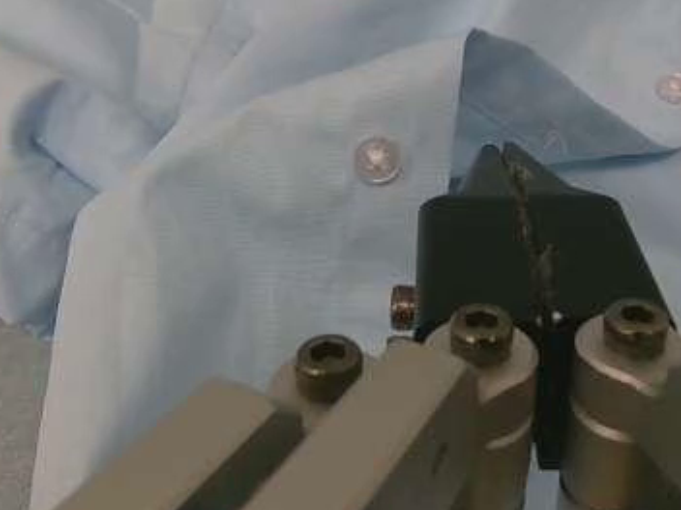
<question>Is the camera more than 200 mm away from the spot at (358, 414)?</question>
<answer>No</answer>
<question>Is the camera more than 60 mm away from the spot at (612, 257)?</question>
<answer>Yes</answer>
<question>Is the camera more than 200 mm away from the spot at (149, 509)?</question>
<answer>No</answer>
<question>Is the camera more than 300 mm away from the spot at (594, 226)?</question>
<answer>No</answer>
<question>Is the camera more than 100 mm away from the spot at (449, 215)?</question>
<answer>Yes</answer>
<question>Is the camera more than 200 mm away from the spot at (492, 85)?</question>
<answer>No</answer>
